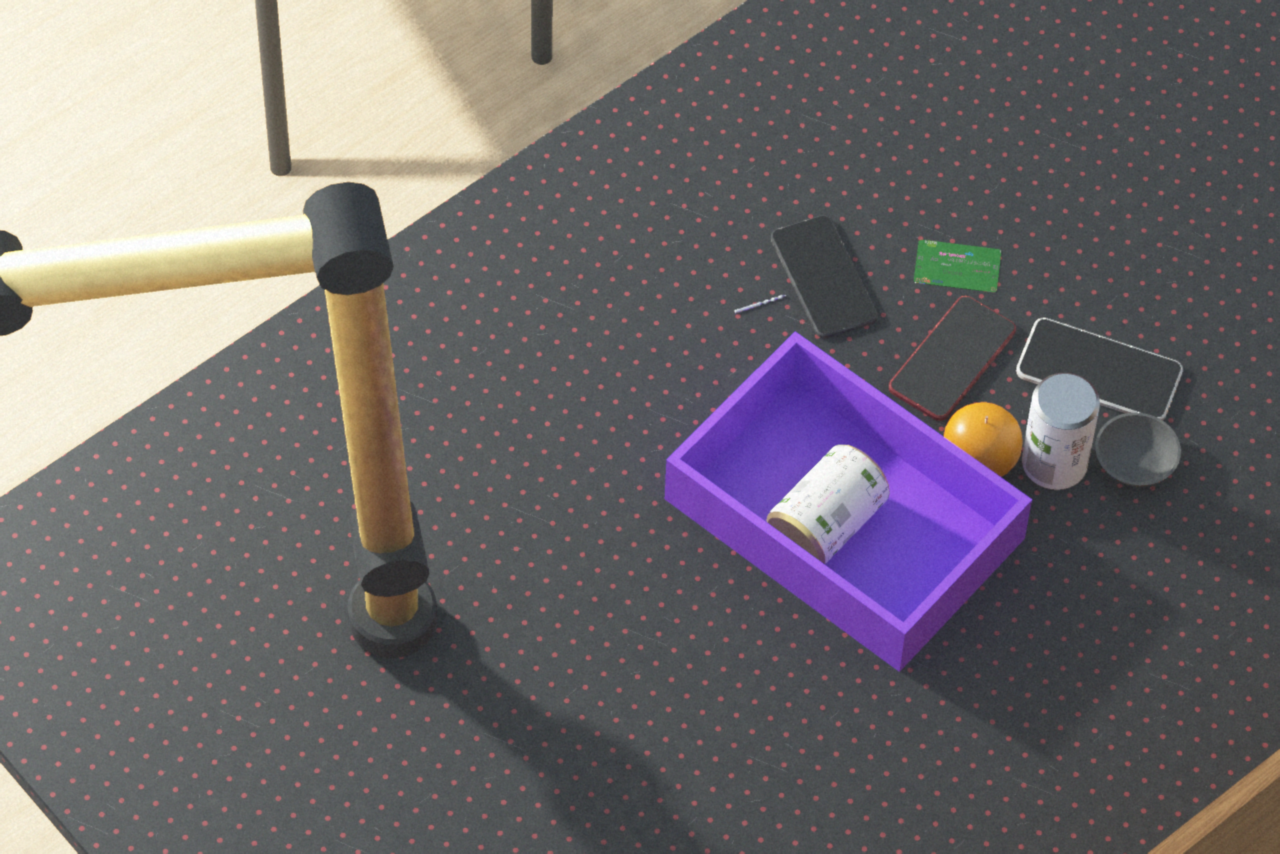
Distance between the can located at [1060, 431] and the phone located at [824, 276] please
Answer in meters. Answer in JSON.
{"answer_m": 0.35}
How much jaw opening does the bowl located at [1137, 449] require in meters? Answer in JSON.
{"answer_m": 0.08}
What distance is the bowl located at [1137, 449] from the camera at in meters? Answer in JSON.
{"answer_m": 4.39}
i need the depth for the can located at [1060, 431]
Answer in meters. Answer in JSON.
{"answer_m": 4.27}
Edge to edge, how wide is the phone located at [824, 276] in meters? Answer in JSON.
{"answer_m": 0.07}
Width of the can located at [1060, 431] please. Answer in meters. Answer in JSON.
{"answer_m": 0.06}
